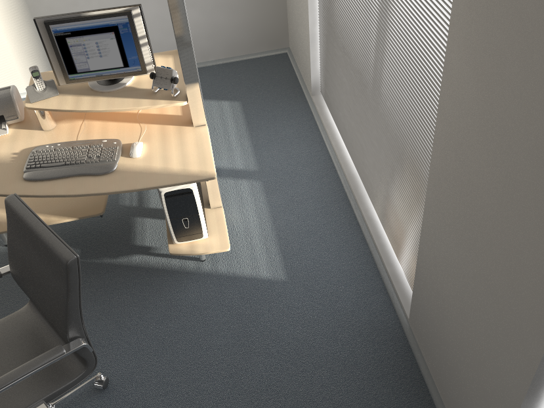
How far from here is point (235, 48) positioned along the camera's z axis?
4.78 m

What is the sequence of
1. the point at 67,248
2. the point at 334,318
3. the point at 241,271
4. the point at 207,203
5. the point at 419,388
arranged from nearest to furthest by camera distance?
1. the point at 67,248
2. the point at 419,388
3. the point at 334,318
4. the point at 241,271
5. the point at 207,203

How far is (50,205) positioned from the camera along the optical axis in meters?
3.30

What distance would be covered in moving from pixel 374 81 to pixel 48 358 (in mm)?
1917

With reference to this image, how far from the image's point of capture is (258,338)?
9.50ft

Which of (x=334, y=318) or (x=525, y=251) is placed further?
(x=334, y=318)

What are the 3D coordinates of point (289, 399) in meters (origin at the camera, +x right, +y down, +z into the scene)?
(0.08, 0.88, 2.66)

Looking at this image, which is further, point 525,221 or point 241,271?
point 241,271

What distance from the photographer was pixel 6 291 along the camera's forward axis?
3.23 m

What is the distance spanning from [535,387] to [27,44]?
417 cm

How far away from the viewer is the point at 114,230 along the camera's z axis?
351 centimetres

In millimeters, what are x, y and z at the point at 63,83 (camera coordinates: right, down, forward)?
(-1084, -625, 2977)

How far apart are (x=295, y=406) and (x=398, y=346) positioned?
573mm

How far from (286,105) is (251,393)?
2280 millimetres

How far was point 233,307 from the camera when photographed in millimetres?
3040

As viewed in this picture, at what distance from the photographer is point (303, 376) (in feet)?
8.98

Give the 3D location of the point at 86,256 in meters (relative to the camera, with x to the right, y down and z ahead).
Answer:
(-1.08, 0.31, 3.38)

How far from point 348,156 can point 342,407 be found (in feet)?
5.48

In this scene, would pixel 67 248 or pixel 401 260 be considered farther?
pixel 401 260

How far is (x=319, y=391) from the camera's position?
2.67 meters

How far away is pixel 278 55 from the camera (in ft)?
15.9

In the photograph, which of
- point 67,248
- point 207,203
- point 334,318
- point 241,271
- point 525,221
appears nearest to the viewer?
point 525,221

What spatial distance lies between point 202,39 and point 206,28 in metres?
0.10
